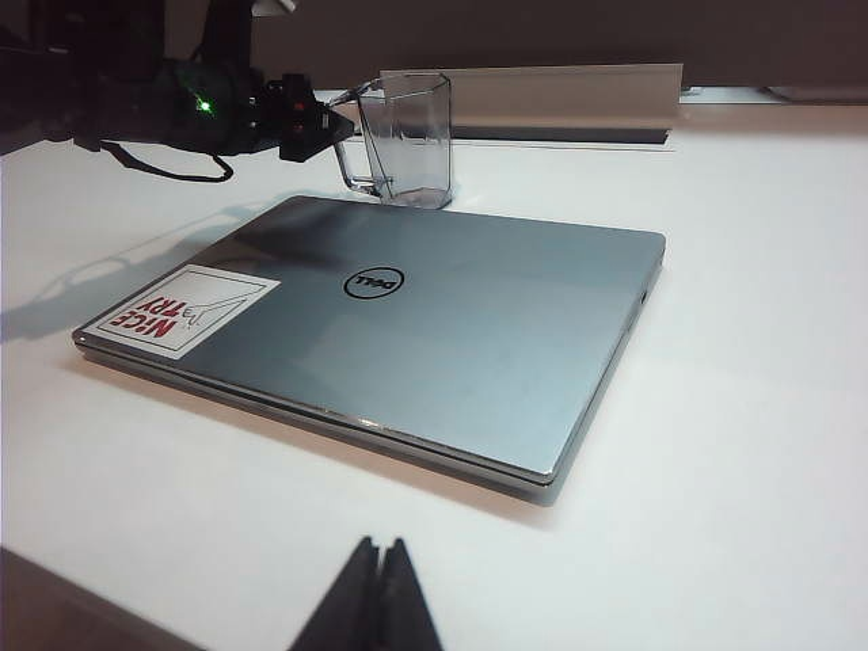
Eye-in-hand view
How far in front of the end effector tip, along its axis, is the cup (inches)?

17.2

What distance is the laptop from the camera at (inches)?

13.4

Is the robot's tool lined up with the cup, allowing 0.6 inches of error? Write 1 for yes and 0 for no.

0

